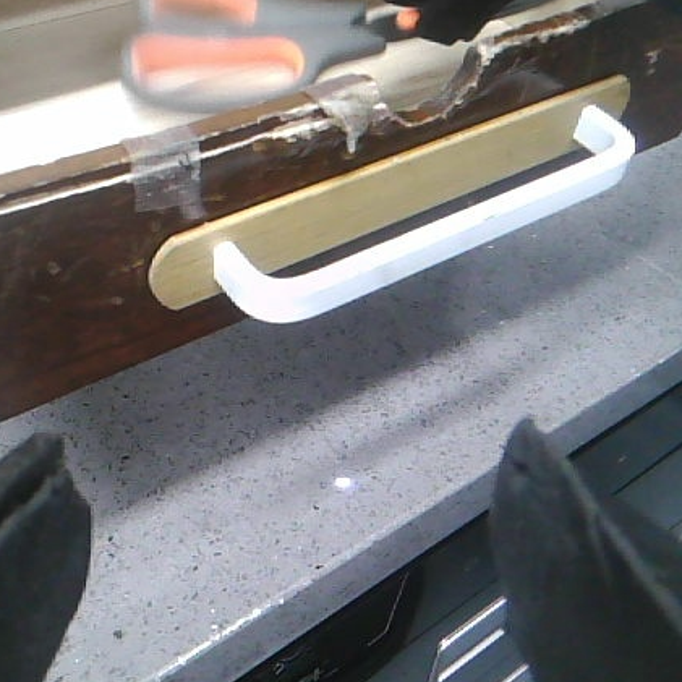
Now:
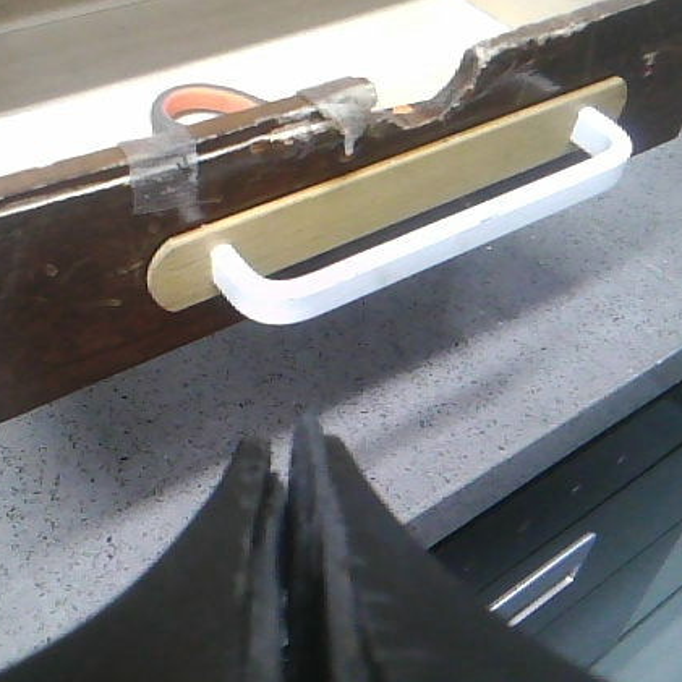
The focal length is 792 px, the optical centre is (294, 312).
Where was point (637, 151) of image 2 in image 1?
[639, 149]
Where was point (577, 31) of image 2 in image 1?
[580, 29]
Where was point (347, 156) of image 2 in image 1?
[350, 154]
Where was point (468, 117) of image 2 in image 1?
[471, 115]
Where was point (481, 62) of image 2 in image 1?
[484, 59]
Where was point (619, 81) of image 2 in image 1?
[622, 79]
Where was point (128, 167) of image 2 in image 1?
[130, 164]
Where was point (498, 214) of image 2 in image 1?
[500, 212]
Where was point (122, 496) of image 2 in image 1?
[123, 495]
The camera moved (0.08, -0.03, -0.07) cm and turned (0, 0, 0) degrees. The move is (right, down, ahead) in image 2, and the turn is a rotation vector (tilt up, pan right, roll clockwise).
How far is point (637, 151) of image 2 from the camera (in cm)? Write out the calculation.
In image 1: (639, 149)
Lens distortion: small
Corrected for the turn = (639, 149) rotated by (0, 0, 0) degrees = (639, 149)
Disparity in x = 639 - 637 = 2 px, too small to triangulate
Depth by eye: about 33.9 cm
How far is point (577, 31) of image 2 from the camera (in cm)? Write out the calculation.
In image 1: (580, 29)
Lens distortion: small
Corrected for the turn = (580, 29) rotated by (0, 0, 0) degrees = (580, 29)
Disparity in x = 580 - 577 = 3 px, too small to triangulate
Depth by eye: about 27.2 cm
